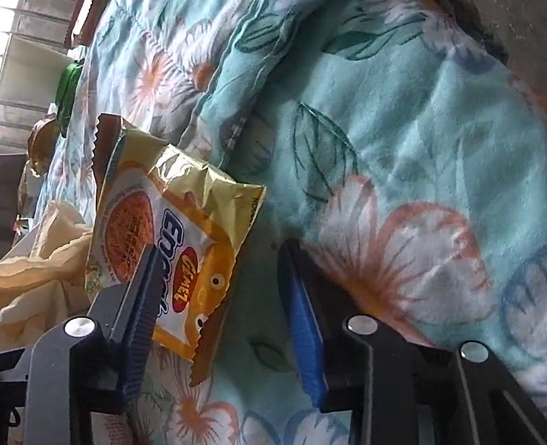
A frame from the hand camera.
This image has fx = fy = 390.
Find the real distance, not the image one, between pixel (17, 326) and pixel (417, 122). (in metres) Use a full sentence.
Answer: Taking depth into account, pixel (17, 326) and pixel (417, 122) are 0.215 metres apart.
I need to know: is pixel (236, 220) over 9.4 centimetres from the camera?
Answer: Yes
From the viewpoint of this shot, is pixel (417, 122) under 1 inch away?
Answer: No
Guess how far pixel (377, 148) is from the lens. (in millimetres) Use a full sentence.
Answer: From where the picture was taken, pixel (377, 148) is about 99 millimetres away.
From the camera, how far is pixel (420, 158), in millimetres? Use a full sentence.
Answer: In this image, the depth of pixel (420, 158) is roughly 91 millimetres.
